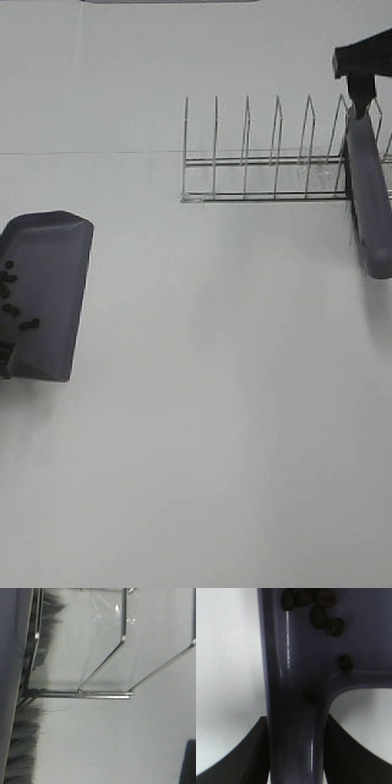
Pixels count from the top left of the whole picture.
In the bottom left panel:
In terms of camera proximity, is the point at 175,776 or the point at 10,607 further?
the point at 175,776

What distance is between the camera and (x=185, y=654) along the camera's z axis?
0.30 metres

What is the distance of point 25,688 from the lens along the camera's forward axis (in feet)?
0.88

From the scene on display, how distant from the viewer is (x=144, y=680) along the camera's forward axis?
28.6 centimetres

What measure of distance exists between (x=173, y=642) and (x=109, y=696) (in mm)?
66

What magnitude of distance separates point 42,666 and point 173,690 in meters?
0.10

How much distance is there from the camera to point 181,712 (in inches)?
11.53

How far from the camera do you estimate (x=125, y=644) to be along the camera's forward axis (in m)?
0.29

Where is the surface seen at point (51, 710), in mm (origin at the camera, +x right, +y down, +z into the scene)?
(-33, 17, 270)

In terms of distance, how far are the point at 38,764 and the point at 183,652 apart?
135 millimetres

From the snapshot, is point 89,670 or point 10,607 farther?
point 89,670

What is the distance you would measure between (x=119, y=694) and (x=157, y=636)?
0.05 metres

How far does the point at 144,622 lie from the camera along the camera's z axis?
29.5 centimetres

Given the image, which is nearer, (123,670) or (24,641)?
(24,641)

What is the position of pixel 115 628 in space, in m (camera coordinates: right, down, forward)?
(0.013, -0.043, 0.289)

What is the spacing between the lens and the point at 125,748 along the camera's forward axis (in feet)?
0.92

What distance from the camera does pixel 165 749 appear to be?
0.940 feet

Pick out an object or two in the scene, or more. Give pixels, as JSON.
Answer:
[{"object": "wire rack", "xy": [138, 627]}]
